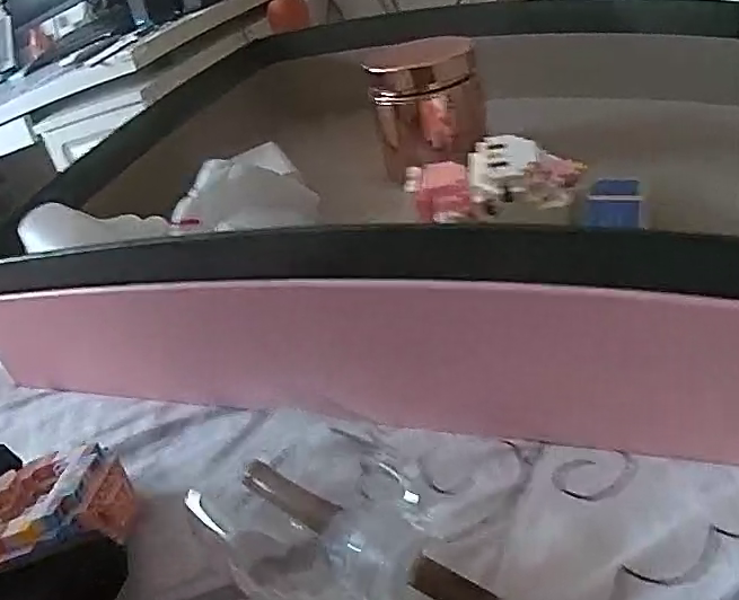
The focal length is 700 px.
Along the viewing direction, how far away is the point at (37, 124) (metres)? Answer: approx. 1.116 m
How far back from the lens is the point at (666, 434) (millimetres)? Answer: approx. 141 mm
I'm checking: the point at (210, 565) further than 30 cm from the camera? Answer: no
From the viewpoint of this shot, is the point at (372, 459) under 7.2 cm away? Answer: no
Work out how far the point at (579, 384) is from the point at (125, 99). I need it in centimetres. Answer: approx. 101.1 cm
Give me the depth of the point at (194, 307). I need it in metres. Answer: approx. 0.185 m
